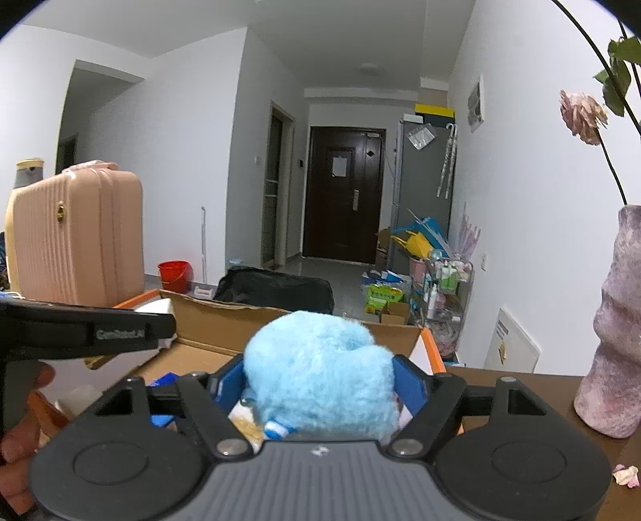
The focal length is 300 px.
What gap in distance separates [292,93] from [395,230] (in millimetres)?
2532

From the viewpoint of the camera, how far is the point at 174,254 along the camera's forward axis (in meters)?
2.777

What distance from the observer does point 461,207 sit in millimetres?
2099

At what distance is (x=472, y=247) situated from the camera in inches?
66.46

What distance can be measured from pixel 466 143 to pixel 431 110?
2.635ft

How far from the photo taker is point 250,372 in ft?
0.394

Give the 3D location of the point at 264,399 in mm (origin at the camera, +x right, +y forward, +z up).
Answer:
(-23, 113, -44)

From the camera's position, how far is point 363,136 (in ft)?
13.394

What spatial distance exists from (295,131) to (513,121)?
11.114 feet

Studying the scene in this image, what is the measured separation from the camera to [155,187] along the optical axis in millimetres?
2626

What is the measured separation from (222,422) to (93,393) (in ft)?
0.550

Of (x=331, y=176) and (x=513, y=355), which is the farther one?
(x=331, y=176)

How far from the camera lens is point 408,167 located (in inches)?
98.30

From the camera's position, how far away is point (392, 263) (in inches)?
109.62

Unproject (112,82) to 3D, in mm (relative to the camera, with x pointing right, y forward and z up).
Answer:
(-2623, 2351, 2600)

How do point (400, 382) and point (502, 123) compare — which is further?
point (502, 123)

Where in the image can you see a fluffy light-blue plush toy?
[316,360]

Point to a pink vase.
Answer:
(613,332)

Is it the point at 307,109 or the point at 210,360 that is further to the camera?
the point at 307,109
